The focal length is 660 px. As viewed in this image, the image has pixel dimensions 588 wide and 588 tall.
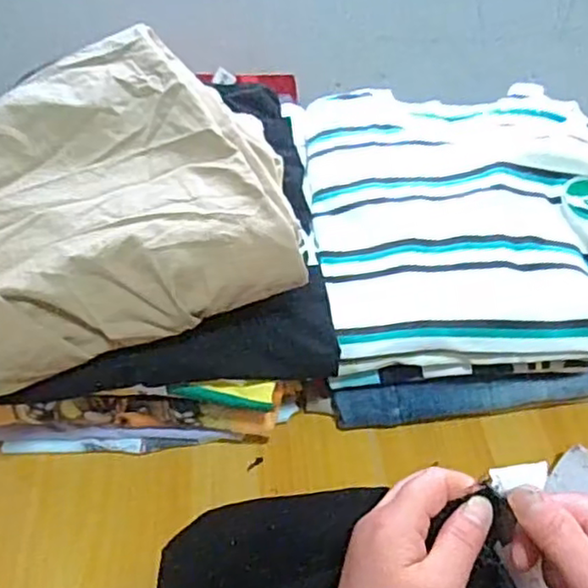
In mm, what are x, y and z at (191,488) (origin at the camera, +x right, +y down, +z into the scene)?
(-71, 139, 470)

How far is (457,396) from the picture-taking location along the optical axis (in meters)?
0.47

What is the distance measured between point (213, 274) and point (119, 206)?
79 millimetres

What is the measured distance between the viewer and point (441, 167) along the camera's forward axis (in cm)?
50.2

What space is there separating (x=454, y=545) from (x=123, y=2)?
3.257 ft

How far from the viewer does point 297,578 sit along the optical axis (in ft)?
1.27

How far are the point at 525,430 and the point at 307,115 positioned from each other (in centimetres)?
32.2

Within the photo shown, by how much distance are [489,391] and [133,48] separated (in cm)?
33.7

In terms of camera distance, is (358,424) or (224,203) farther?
(358,424)

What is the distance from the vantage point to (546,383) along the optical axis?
1.504 feet

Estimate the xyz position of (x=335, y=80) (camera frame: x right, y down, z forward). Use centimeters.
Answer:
(7.7, -34.8, 114.3)

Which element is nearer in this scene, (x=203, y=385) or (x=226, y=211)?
(x=226, y=211)

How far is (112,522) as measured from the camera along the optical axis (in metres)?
0.46

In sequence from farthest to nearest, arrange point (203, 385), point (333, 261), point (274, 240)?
point (333, 261) > point (203, 385) > point (274, 240)

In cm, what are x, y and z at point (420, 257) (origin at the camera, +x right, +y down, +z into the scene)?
(8.9, -2.4, 45.7)

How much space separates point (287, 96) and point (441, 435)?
2.213 feet

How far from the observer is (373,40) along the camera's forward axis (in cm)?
110.7

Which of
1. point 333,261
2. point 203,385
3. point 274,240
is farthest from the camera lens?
point 333,261

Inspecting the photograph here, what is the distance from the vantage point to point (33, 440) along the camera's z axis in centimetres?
51.0

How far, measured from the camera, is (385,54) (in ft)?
3.69

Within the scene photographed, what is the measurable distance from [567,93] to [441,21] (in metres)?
0.28

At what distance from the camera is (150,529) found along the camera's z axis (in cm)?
44.8

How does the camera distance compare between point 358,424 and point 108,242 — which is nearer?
point 108,242
